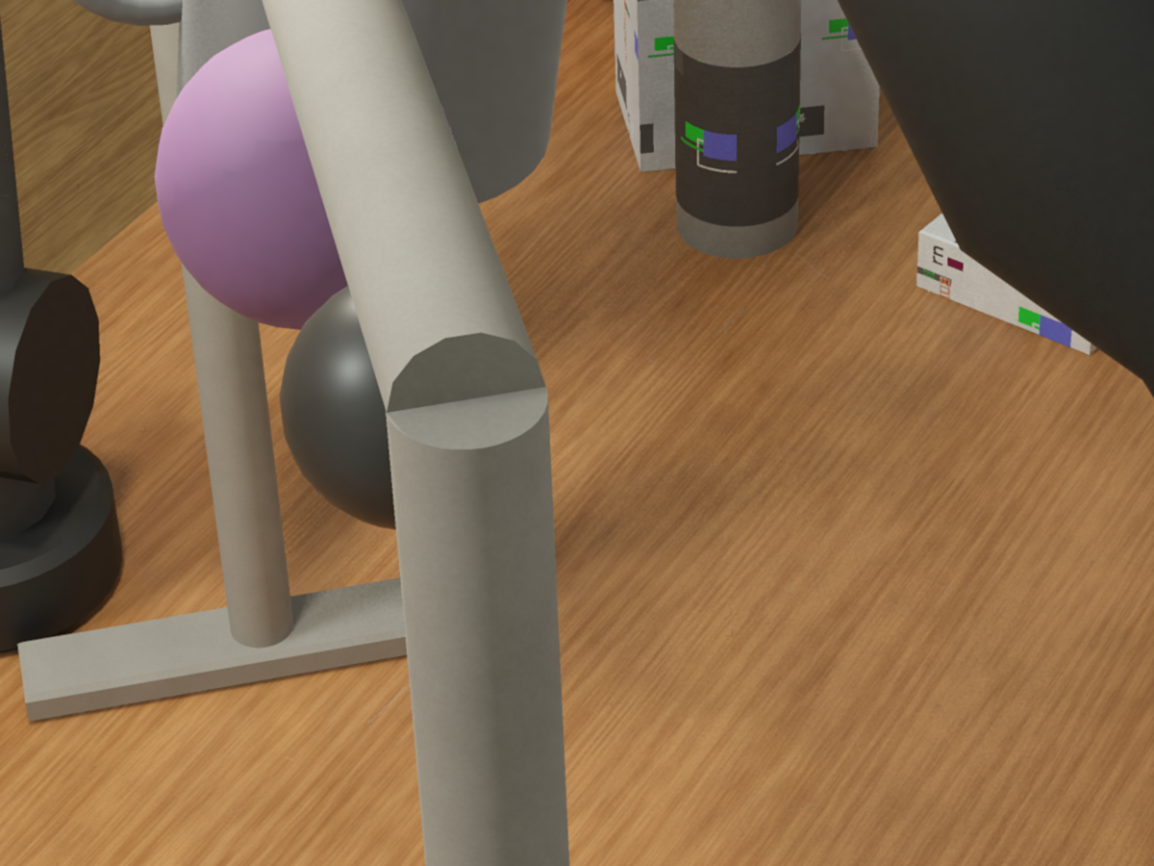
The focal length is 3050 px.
Say the depth of the point at (x=816, y=302).
1. 2.404 meters 2. 4.926 meters 3. 1.173 meters

3

Roughly how far is the point at (x=67, y=862) from the point at (x=144, y=586) in the actual scene?
1. 0.258 meters 2. 0.132 meters 3. 0.504 meters 4. 0.985 meters

2

Which is at less depth: the point at (x=144, y=586) or the point at (x=507, y=668)?
1. the point at (x=144, y=586) 2. the point at (x=507, y=668)

2

Estimate how far from the lens the point at (x=67, y=862) is.
1. 0.570 meters 2. 2.613 meters 3. 0.947 meters 4. 1.573 meters

3

